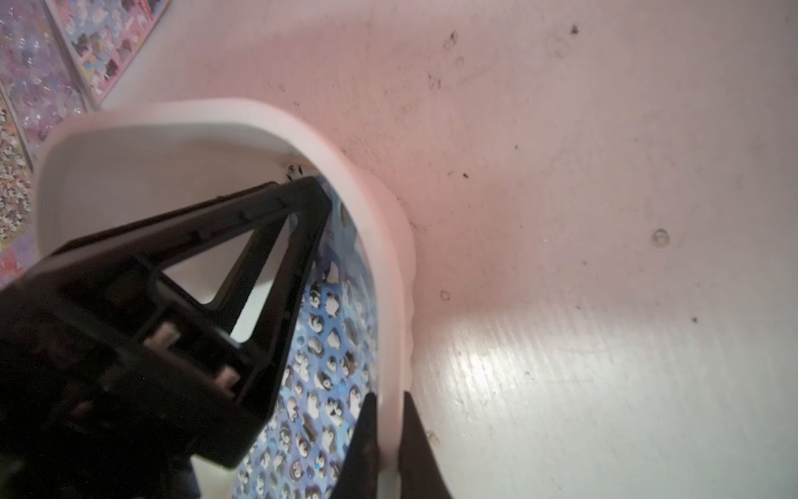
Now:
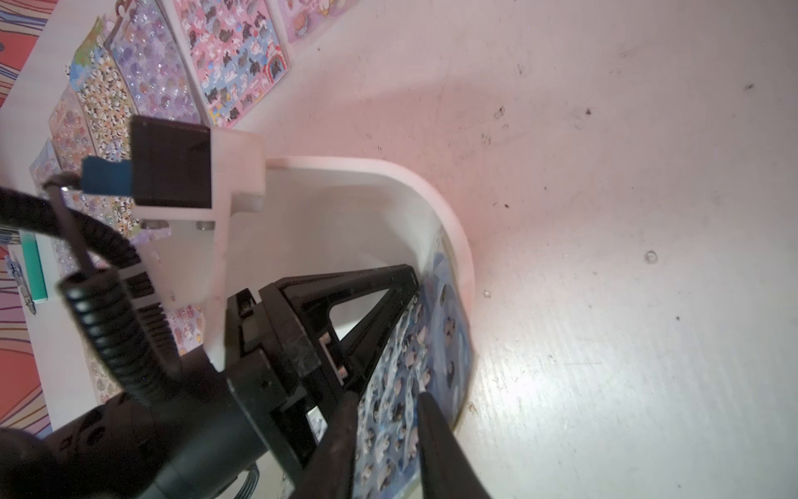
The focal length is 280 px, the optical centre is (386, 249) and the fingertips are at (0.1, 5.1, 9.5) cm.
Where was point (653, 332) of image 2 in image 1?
[662, 339]
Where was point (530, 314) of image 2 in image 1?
[500, 320]
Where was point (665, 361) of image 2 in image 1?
[675, 376]
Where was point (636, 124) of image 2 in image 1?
[642, 45]
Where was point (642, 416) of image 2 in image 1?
[644, 445]
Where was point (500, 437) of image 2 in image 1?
[467, 472]
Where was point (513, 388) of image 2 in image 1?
[482, 413]
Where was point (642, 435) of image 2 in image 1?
[644, 467]
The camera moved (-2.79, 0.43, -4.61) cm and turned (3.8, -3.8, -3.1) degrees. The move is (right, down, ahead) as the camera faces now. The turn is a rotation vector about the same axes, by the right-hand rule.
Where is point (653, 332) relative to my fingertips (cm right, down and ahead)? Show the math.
In image 1: (662, 339)
Lens distortion: small
With the camera's turn undone = (662, 339) rotated by (-3.8, 3.8, 3.1) degrees = (703, 384)
Parallax in y = 384 − 332 = 52 px
Pixels from centre = 384 − 249 = 135 px
Depth = (focal length × move down − pixels from centre × move ahead) / parallax = (280 × 0.43 − 135 × (-4.61)) / 52 = (120.4 − (-622.35)) / 52 = 742.75 / 52 = 14.3 cm
Right of the camera ≈ 13.8 cm
Down from the camera ≈ 4.0 cm
Offset = (right, down, depth) − fingertips = (13.8, 4.0, 14.3) − (0.1, 5.1, 9.5) = (13.7, -1.1, 4.8) cm
Between the fingers? no
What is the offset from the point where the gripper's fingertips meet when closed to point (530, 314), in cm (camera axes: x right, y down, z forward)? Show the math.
In image 1: (500, 320)
Lens distortion: small
With the camera's turn undone = (500, 320) rotated by (-3.8, 3.8, 3.1) degrees = (520, 350)
Parallax in y = 350 − 314 = 36 px
Pixels from centre = 350 − 249 = 101 px
Depth = (focal length × move down − pixels from centre × move ahead) / parallax = (280 × 0.43 − 101 × (-4.61)) / 36 = (120.4 − (-465.61)) / 36 = 586.01 / 36 = 16.3 cm
Right of the camera ≈ 8.4 cm
Down from the camera ≈ 3.6 cm
Offset = (right, down, depth) − fingertips = (8.4, 3.6, 16.3) − (0.1, 5.1, 9.5) = (8.3, -1.5, 6.8) cm
Between the fingers? no
